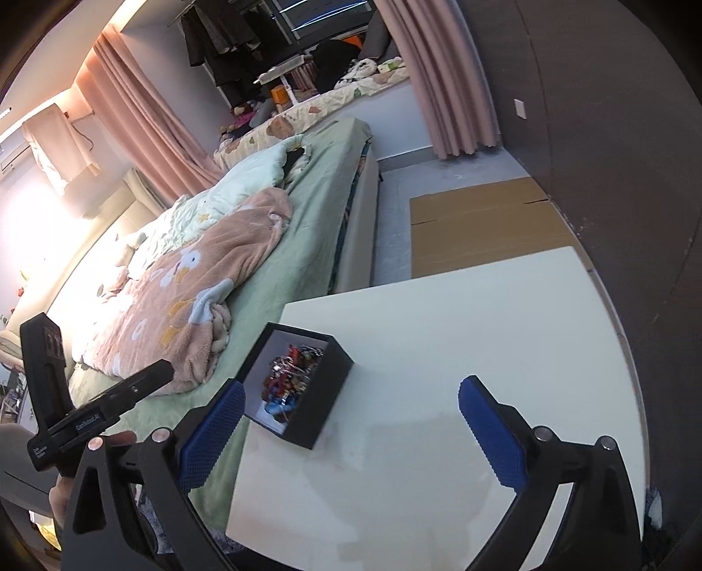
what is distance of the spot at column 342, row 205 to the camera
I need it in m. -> 0.809 m
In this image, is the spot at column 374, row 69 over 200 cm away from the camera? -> Nope
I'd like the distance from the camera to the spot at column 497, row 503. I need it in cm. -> 15.5 cm
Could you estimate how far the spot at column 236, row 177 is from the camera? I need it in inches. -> 35.2 in
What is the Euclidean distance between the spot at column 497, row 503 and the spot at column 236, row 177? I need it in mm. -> 1130 mm
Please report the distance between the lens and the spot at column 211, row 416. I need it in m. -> 0.079 m
